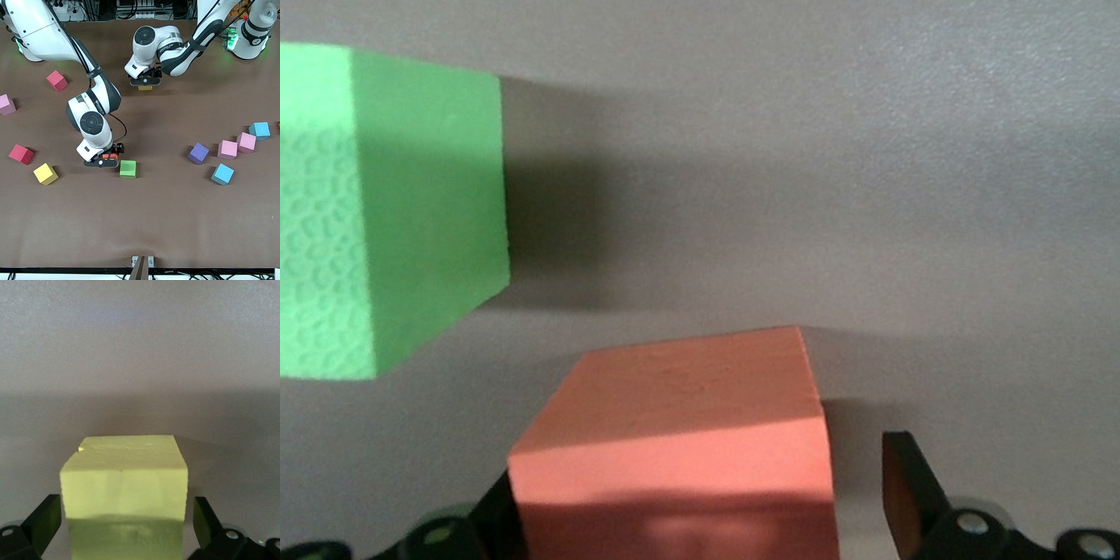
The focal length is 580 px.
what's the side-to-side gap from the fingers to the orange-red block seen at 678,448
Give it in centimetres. Left 0.5 cm.
